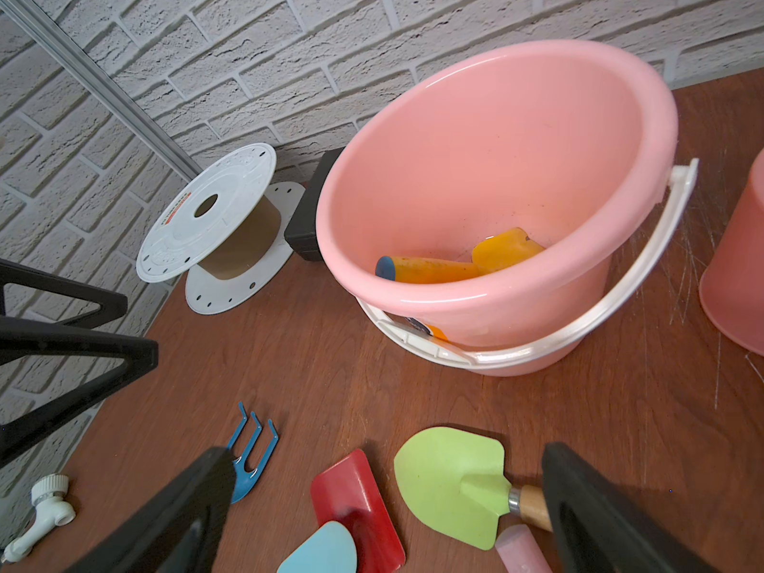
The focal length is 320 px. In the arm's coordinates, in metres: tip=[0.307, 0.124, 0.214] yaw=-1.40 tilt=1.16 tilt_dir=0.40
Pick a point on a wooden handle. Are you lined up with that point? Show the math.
Wooden handle: at (533, 506)
Where the gripper would land if lowered straight down: (512, 512)
Error right in the picture: about 0.017 m
Error up in the picture: about 0.002 m
Picture right, in the arm's axes = (cos(yaw), sin(yaw)) = (cos(-1.40), sin(-1.40)) = (0.170, -0.985)
Picture up, in the arm's axes = (-sin(yaw), cos(yaw)) = (0.985, 0.170)
Move = error right * picture right + error up * picture up = 0.017 * (0.170, -0.985) + 0.002 * (0.985, 0.170) = (0.005, -0.016) m
New position = tip + move = (0.307, 0.124) + (0.005, -0.016) = (0.312, 0.108) m
Length of the move = sqrt(0.005^2 + (-0.016)^2) = 0.017 m
Lined up (within 0.02 m)? 0.017 < 0.02, so yes
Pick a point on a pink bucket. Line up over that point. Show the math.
Pink bucket: at (533, 138)
Where the gripper would land if lowered straight down: (512, 512)
Error right in the picture: about 0.084 m
Error up in the picture: about 0.227 m
Picture right, in the arm's axes = (cos(yaw), sin(yaw)) = (cos(-1.40), sin(-1.40)) = (0.170, -0.985)
Picture up, in the arm's axes = (-sin(yaw), cos(yaw)) = (0.985, 0.170)
Move = error right * picture right + error up * picture up = 0.084 * (0.170, -0.985) + 0.227 * (0.985, 0.170) = (0.238, -0.044) m
New position = tip + move = (0.307, 0.124) + (0.238, -0.044) = (0.545, 0.080) m
Length of the move = sqrt(0.238^2 + (-0.044)^2) = 0.242 m
Lined up already (within 0.02 m)? 0.242 >= 0.02, so no
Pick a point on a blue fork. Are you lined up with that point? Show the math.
Blue fork: at (245, 482)
Where the gripper would land if lowered straight down: (512, 512)
Error right in the picture: about -0.288 m
Error up in the picture: about 0.030 m
Picture right, in the arm's axes = (cos(yaw), sin(yaw)) = (cos(-1.40), sin(-1.40)) = (0.170, -0.985)
Picture up, in the arm's axes = (-sin(yaw), cos(yaw)) = (0.985, 0.170)
Move = error right * picture right + error up * picture up = -0.288 * (0.170, -0.985) + 0.030 * (0.985, 0.170) = (-0.019, 0.289) m
New position = tip + move = (0.307, 0.124) + (-0.019, 0.289) = (0.288, 0.413) m
Length of the move = sqrt((-0.019)^2 + 0.289^2) = 0.290 m
Lined up (within 0.02 m)? 0.290 >= 0.02, so no
